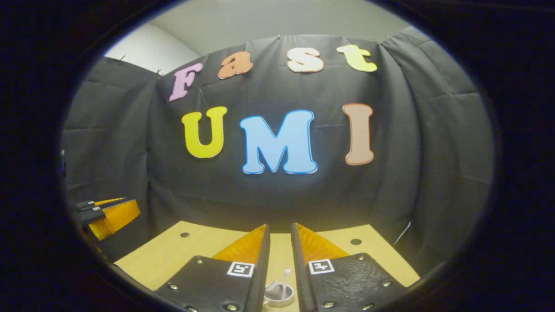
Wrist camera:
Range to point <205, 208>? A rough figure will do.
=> 777 mm.
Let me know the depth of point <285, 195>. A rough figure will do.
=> 658 mm.
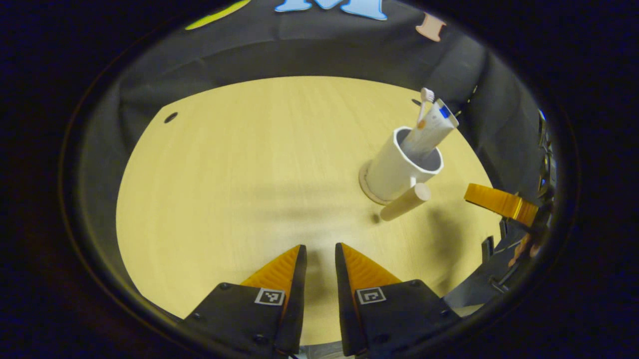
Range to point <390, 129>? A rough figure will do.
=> 413 mm.
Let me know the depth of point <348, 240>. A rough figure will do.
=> 250 mm.
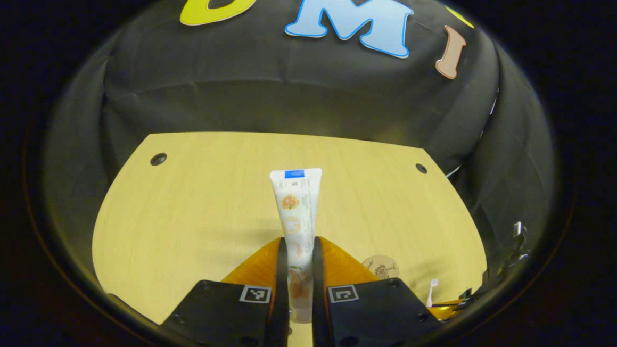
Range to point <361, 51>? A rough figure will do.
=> 419 mm.
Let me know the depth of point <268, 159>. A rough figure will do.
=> 500 mm.
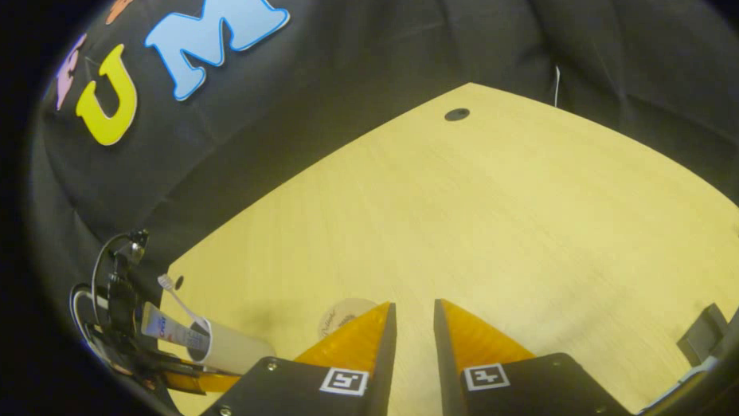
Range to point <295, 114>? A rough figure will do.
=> 567 mm.
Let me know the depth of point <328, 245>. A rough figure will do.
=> 378 mm.
